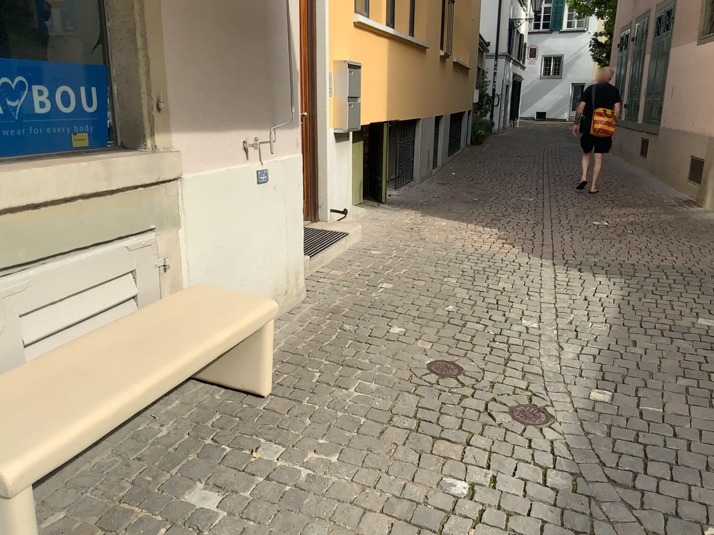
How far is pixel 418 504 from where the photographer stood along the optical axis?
2131 millimetres

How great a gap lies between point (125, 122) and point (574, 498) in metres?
2.38

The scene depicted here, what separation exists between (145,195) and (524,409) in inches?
78.3

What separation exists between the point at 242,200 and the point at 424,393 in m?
1.40

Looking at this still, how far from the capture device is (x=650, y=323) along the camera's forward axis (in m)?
3.88

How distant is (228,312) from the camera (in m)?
2.49

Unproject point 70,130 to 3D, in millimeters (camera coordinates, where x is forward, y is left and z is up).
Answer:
(2398, 1137, 554)

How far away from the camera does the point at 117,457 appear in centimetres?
230

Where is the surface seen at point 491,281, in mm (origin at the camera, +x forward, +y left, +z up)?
(4680, -1103, -108)

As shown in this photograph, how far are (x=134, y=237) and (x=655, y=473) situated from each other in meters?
2.35

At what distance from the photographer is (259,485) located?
2.18m

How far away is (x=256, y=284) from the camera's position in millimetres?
3504

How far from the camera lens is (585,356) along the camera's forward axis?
3408mm

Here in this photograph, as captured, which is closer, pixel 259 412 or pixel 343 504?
pixel 343 504

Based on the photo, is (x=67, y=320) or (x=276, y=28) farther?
(x=276, y=28)

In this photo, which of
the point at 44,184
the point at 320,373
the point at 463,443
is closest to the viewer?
the point at 44,184

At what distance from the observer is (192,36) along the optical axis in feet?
8.84

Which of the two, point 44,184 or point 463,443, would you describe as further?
point 463,443

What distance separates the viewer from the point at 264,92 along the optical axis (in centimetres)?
334

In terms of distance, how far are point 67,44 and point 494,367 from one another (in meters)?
2.55

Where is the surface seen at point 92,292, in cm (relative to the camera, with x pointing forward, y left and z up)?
(234, 102, -10)

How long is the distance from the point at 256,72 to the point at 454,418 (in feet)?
6.82

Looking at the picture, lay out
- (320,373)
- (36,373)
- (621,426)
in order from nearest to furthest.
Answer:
(36,373) → (621,426) → (320,373)
